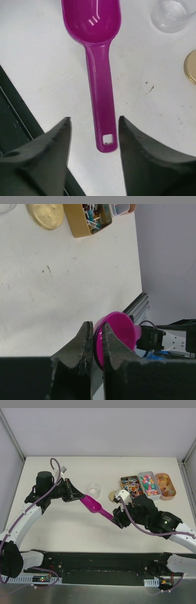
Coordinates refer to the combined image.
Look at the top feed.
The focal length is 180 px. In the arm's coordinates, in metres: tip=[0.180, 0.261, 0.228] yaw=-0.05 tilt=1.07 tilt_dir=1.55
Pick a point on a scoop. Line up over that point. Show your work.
Scoop: pixel (92, 20)
Spot straight below the gripper: (96, 122)
Offset right in the picture ~ -0.003 m
Offset up in the picture ~ 0.097 m
Picture right, in the arm's axes = (cos(yaw), sin(yaw)) = (cos(-0.05), sin(-0.05)) = (0.999, -0.050)
Picture up, in the arm's axes = (-sin(yaw), cos(yaw)) = (0.050, 0.999)
Move = offset right * picture right + offset up * picture up = -0.003 * (0.999, -0.050) + 0.097 * (0.050, 0.999) = (0.002, 0.097) m
Goal = tip + move = (0.180, 0.261) + (0.002, 0.097) = (0.182, 0.358) m
Length of the move = sqrt(0.002**2 + 0.097**2) = 0.097 m
Lined up to begin with (within 0.02 m)? 0.097 >= 0.02, so no
